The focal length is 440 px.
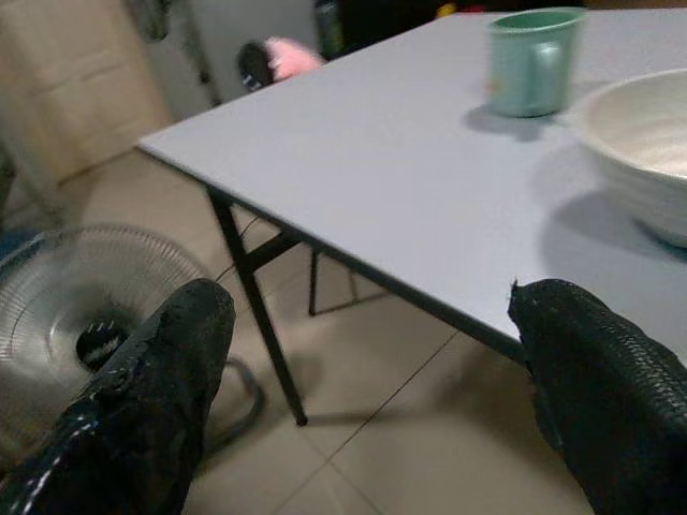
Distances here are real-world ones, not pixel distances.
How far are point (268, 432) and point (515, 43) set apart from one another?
0.851m

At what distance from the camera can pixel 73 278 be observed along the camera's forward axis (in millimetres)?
820

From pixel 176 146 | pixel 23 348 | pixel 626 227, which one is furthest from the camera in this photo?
pixel 23 348

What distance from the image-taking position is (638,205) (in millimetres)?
227

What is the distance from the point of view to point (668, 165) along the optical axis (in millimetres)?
269

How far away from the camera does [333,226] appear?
0.319 m

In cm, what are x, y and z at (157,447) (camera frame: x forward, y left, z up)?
(6.5, 2.7, -2.9)

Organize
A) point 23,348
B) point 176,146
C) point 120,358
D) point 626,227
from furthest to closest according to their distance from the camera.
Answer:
point 23,348, point 176,146, point 626,227, point 120,358

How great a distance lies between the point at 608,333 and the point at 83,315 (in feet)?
2.973

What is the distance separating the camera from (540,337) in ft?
0.281

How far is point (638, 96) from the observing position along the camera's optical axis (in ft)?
0.880

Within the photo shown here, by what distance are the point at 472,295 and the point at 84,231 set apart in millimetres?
782

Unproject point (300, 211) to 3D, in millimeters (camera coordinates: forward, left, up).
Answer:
(344, 32, 32)

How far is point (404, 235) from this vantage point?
297 millimetres

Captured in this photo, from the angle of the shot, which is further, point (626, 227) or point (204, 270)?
point (204, 270)

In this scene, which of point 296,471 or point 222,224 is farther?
point 296,471

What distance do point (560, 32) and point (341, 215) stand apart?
0.236 metres

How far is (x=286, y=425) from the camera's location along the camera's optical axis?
938mm

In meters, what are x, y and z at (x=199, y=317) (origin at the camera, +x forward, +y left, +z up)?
(0.082, 0.027, -0.012)

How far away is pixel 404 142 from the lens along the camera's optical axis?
41.2 cm

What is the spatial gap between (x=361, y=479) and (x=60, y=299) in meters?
0.661

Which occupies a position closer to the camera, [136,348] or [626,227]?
[136,348]

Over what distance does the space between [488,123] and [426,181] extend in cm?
11.8
